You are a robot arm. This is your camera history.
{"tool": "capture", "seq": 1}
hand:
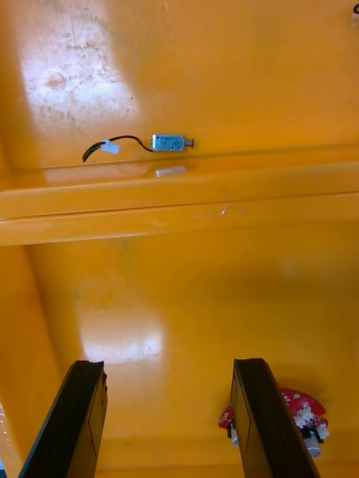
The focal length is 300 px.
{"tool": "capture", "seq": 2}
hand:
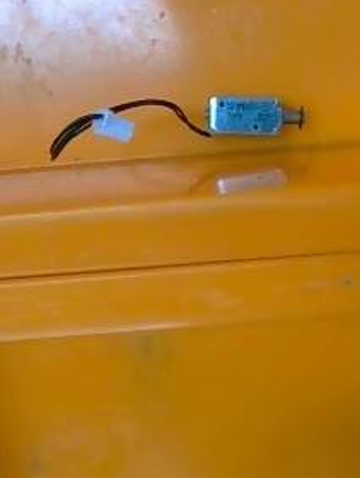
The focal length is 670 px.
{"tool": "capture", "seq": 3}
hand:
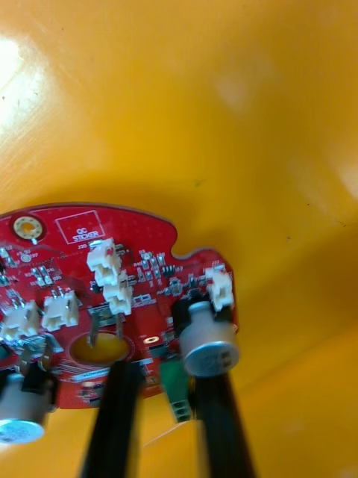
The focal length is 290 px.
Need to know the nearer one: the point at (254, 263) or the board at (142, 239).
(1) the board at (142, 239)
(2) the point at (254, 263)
1
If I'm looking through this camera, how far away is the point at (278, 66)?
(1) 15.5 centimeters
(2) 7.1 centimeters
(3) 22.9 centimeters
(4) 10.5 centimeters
2
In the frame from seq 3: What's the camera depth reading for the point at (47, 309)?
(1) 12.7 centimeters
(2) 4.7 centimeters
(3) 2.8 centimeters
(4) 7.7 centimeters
4
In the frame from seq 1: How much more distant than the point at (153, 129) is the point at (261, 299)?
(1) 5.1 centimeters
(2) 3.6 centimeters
2
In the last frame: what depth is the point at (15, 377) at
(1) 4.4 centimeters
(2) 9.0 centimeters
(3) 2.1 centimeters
2
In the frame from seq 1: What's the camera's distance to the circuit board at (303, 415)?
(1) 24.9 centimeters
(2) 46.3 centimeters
1
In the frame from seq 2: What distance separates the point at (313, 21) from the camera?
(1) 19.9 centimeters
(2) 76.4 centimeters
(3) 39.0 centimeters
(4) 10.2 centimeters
1
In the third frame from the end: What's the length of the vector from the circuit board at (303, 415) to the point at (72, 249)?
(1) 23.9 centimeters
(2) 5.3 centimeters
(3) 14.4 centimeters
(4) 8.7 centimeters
1
